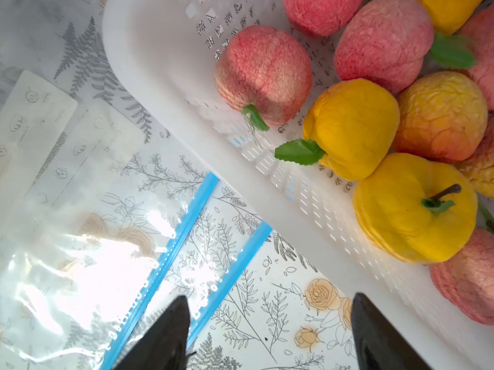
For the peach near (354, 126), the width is 55 mm.
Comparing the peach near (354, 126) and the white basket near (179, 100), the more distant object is the peach.
